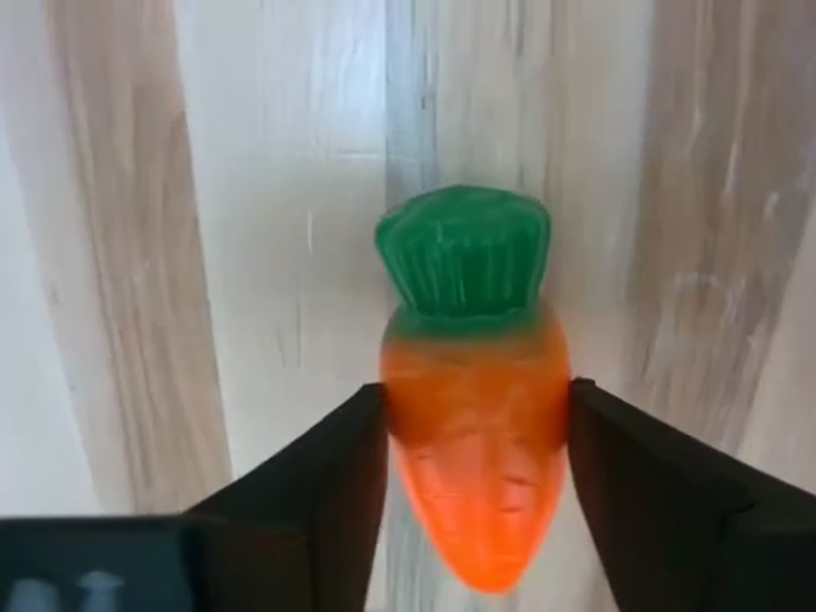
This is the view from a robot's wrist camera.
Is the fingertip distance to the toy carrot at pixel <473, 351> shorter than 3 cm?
yes
